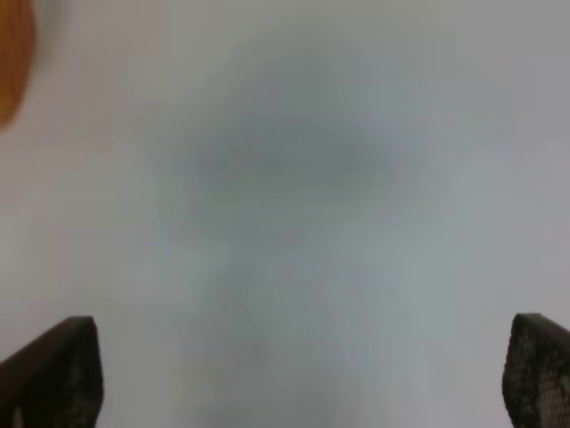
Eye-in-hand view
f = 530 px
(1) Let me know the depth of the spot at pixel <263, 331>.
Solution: 34.5 centimetres
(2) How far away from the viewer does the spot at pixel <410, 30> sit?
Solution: 43.8 centimetres
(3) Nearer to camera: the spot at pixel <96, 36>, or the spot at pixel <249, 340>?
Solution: The spot at pixel <249, 340>
